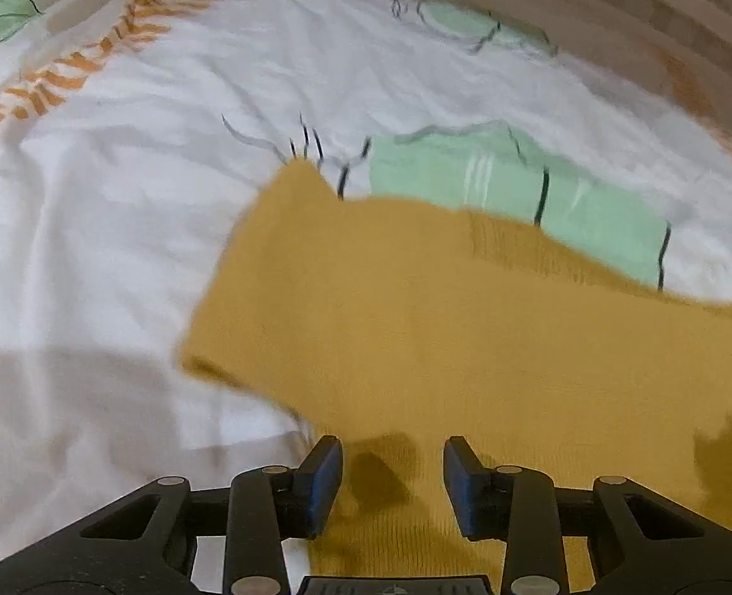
From the viewpoint of this photo, the spot at [136, 406] is 0.160 meters away.
The spot at [568, 345] lies at roughly 0.222 meters from the camera.
The spot at [618, 445] lies at roughly 0.187 meters from the camera.
The depth at the spot at [190, 309] is 0.195 meters.
